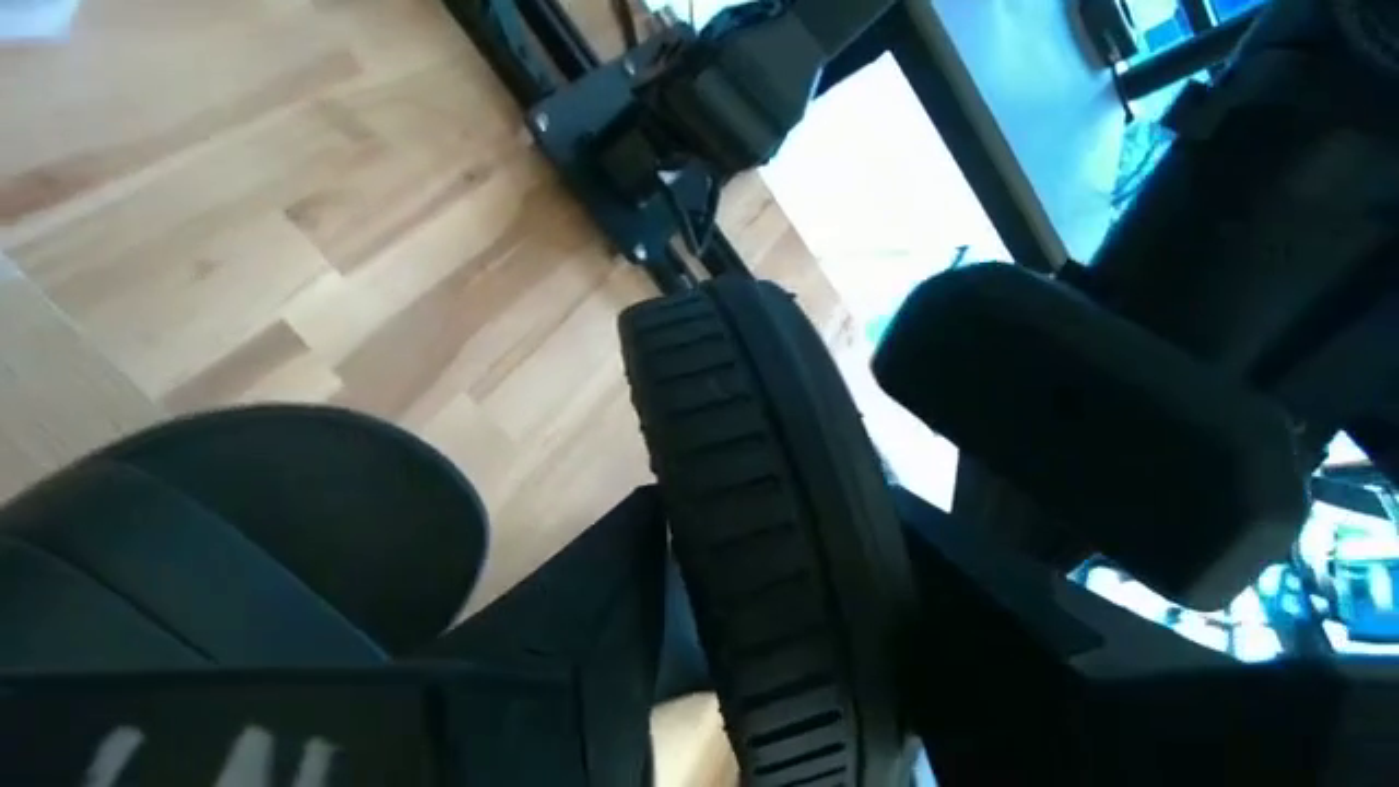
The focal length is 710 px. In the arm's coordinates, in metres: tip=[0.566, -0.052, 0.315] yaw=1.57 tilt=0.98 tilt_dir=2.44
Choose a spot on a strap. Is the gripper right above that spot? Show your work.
Strap: at (221, 525)
Going straight down, the gripper lands at: (423, 569)
Gap right in the picture ≈ -0.052 m
Gap up in the picture ≈ 0.006 m
Picture right, in the arm's axes = (cos(yaw), sin(yaw)) = (cos(1.57), sin(1.57)) = (0.001, 1.000)
Picture up, in the arm's axes = (-sin(yaw), cos(yaw)) = (-1.000, 0.001)
Move = gap right × picture right + gap up × picture up = -0.052 × (0.001, 1.000) + 0.006 × (-1.000, 0.001) = (-0.006, -0.052) m
New position = tip + move = (0.566, -0.052) + (-0.006, -0.052) = (0.560, -0.104) m
Distance to move = √((-0.006)² + (-0.052)²) = 0.052 m
Lined up (within 0.02 m)? 0.052 ≥ 0.02, so no
